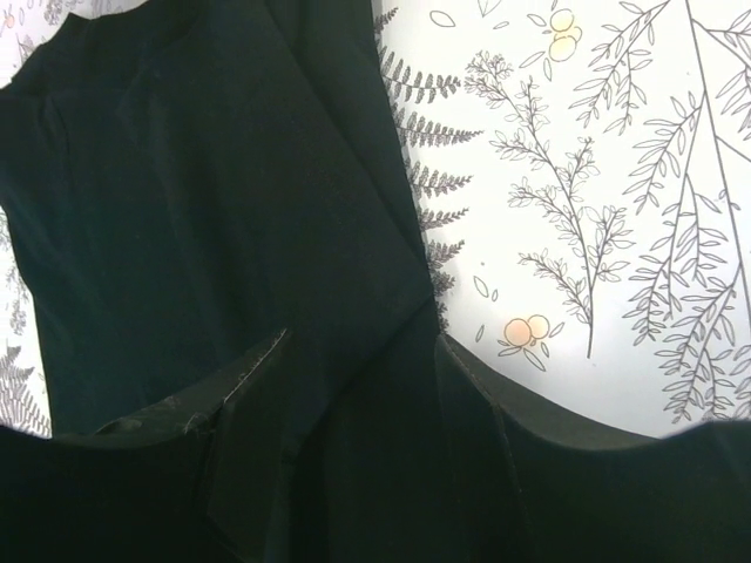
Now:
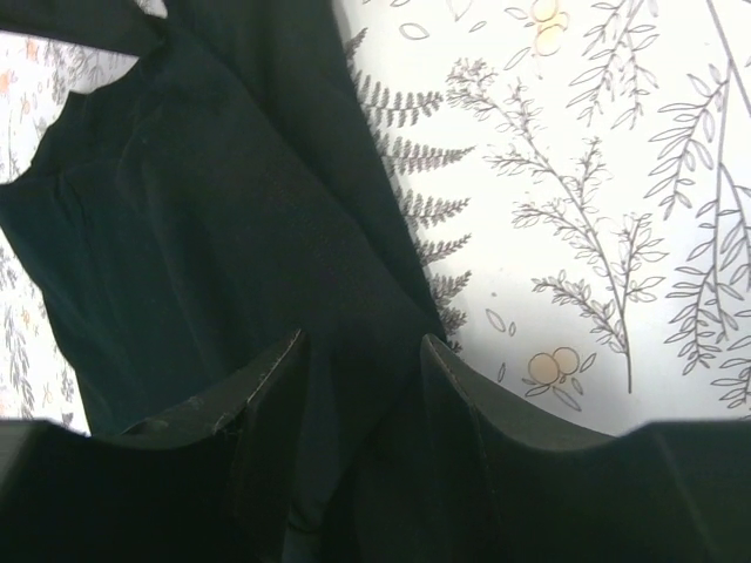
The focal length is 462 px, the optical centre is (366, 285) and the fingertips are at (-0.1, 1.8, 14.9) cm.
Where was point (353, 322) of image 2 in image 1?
[354, 271]
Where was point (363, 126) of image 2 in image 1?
[383, 96]
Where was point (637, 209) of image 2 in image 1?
[615, 203]
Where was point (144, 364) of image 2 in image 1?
[119, 299]
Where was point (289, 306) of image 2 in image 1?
[291, 251]
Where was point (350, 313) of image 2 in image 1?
[352, 263]
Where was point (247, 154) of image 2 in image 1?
[270, 102]
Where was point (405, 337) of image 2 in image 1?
[401, 292]
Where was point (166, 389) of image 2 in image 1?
[139, 327]
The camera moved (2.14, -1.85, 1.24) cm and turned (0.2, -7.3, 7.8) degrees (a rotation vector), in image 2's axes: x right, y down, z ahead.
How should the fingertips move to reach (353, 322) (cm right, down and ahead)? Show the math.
Match in image 1: (354, 271)
Lens distortion: small
Corrected for the turn = (354, 271) rotated by (-0.2, 7.3, -7.8) degrees = (411, 270)
Shift in x = 411 - 353 = 58 px
Pixels from centre = 411 - 366 = 45 px
Depth = (focal length * move right - pixels from centre * move ahead) / shift = (462 * 2.14 - 45 * 1.24) / 58 = (988.68 - 55.8) / 58 = 932.88 / 58 = 16.1 cm
Right of the camera = (x - centre x) * depth / focal length = (353 - 366) * 16.1 / 462 = -0.5 cm
Down from the camera = (y - centre y) * depth / focal length = (322 - 285) * 16.1 / 462 = 1.3 cm
Offset = (right, down, depth) - fingertips = (-0.5, 1.3, 16.1) - (-0.1, 1.8, 14.9) = (-0.4, -0.5, 1.2) cm
Would the fingertips close on that exact spot? maybe
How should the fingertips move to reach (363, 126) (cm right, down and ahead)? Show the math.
Match in image 1: (383, 96)
Lens distortion: small
Corrected for the turn = (383, 96) rotated by (-0.2, 7.3, -7.8) degrees = (416, 92)
Shift in x = 416 - 363 = 53 px
Pixels from centre = 416 - 366 = 50 px
Depth = (focal length * move right - pixels from centre * move ahead) / shift = (462 * 2.14 - 50 * 1.24) / 53 = (988.68 - 62) / 53 = 926.68 / 53 = 17.5 cm
Right of the camera = (x - centre x) * depth / focal length = (363 - 366) * 17.5 / 462 = -0.1 cm
Down from the camera = (y - centre y) * depth / focal length = (126 - 285) * 17.5 / 462 = -6.0 cm
Offset = (right, down, depth) - fingertips = (-0.1, -6.0, 17.5) - (-0.1, 1.8, 14.9) = (0.0, -7.8, 2.6) cm
Would the fingertips close on that exact spot? no
